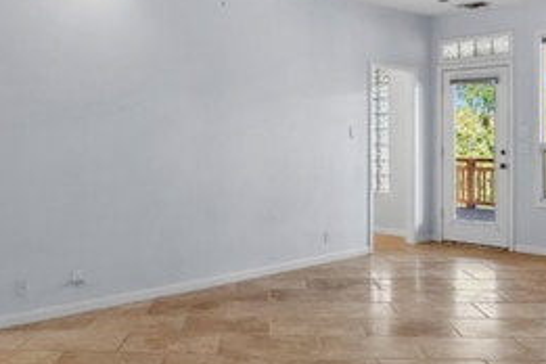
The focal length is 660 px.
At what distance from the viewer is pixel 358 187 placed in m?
7.09

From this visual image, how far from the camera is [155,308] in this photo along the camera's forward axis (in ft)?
16.1

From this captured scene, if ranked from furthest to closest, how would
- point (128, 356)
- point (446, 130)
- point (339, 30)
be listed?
point (446, 130) → point (339, 30) → point (128, 356)

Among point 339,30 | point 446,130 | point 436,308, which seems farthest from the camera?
point 446,130

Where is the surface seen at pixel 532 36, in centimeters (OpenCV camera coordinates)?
(278, -158, 724)

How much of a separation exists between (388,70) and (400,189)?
1768 mm

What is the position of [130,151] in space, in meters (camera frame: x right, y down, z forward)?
(-1.10, -0.24, 5.01)

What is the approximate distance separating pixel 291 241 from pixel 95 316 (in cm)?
229

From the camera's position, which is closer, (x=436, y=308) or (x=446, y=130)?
(x=436, y=308)

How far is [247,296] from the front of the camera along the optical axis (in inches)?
211

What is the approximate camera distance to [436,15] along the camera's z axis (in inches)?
312

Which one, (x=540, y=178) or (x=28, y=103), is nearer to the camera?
(x=28, y=103)

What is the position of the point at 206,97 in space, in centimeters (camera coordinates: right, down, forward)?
(-58, -72, 552)

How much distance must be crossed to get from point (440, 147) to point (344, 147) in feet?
5.60

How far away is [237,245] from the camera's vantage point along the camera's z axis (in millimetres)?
5865

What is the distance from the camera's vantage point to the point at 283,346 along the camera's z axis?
4.11 metres

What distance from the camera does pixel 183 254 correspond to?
5.42m

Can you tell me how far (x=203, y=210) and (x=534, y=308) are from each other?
2.66 meters

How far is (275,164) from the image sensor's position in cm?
617

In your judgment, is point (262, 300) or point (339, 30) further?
point (339, 30)

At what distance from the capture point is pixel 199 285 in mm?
5528

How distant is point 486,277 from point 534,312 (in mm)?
1201

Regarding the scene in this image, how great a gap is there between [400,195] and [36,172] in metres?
5.28
